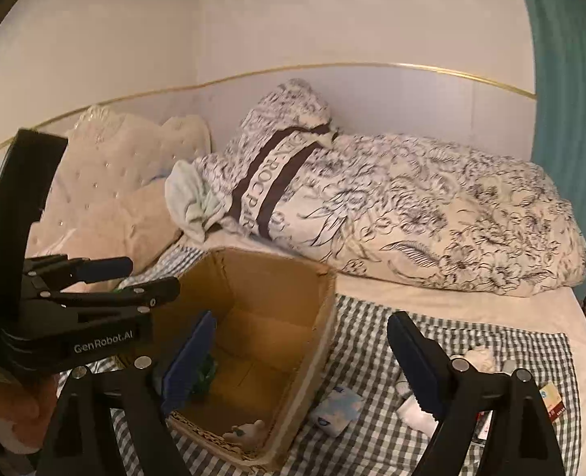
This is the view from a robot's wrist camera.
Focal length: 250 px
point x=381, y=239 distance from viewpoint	502mm.
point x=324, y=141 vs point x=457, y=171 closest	Point x=457, y=171.
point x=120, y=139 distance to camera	1072mm.
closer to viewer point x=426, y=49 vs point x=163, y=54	Point x=426, y=49.
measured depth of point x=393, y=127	1032mm.
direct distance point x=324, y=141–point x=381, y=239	406mm.
